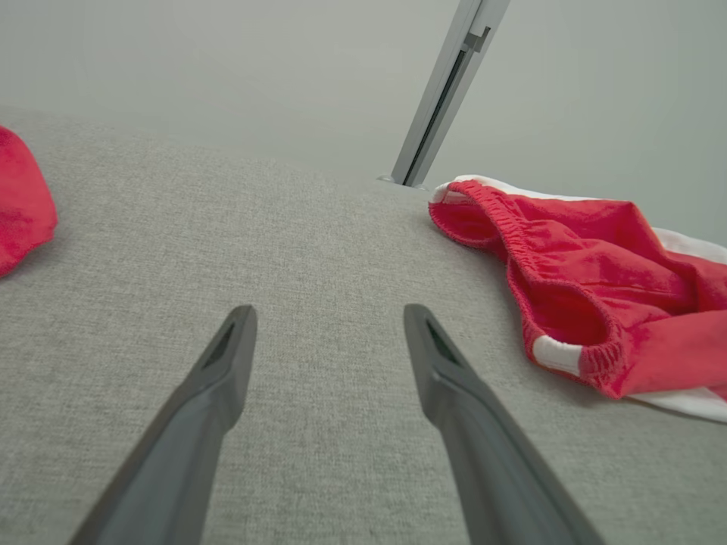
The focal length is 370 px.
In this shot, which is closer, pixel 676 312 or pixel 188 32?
pixel 676 312

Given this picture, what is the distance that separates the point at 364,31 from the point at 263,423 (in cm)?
58.4

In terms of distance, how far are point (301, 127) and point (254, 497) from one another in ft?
1.964

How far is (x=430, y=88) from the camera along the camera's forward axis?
2.013ft

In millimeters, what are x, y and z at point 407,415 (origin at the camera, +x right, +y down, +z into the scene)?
(18, 60, 154)

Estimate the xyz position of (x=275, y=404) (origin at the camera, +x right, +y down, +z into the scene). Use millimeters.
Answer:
(-34, 51, 139)

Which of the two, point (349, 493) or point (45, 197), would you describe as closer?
point (349, 493)

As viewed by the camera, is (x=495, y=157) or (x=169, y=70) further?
(x=495, y=157)

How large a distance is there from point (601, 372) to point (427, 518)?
106mm

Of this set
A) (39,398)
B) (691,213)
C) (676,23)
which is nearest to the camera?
(39,398)

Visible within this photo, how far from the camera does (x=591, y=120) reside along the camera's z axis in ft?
2.223

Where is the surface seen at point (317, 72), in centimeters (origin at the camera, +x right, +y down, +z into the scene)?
(-7.0, -30.4, 57.3)

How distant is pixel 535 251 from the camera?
247mm

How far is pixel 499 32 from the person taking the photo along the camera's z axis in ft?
1.892

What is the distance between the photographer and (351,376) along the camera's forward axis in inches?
6.29

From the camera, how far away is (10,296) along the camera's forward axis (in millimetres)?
140

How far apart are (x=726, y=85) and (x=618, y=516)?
0.848m

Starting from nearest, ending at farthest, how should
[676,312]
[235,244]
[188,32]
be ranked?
[235,244] → [676,312] → [188,32]

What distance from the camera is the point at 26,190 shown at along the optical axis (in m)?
0.157

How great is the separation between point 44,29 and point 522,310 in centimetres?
69.5

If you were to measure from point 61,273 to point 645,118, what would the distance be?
0.872 m

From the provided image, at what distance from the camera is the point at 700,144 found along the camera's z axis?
729 mm

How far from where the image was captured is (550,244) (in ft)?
0.814
